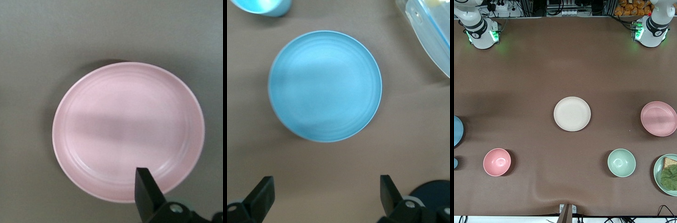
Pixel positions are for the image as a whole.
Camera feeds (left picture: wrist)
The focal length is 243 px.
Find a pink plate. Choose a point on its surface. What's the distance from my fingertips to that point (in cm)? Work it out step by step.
Where the fingertips would meet: pixel (64, 180), depth ≈ 16.4 cm
Pink plate: pixel (128, 130), depth ≈ 33.8 cm
Forward = object depth - fingertip depth = 33.8 - 16.4 = 17.4 cm
Right of the fingertips ≈ 7.9 cm
Down from the fingertips ≈ -0.4 cm
Straight-line distance = √(forward² + right² + down²) = √(17.4² + 7.9² + (-0.4)²) = 19.1 cm
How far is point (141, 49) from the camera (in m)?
0.315
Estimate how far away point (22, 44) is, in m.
0.318
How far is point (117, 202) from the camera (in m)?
0.342
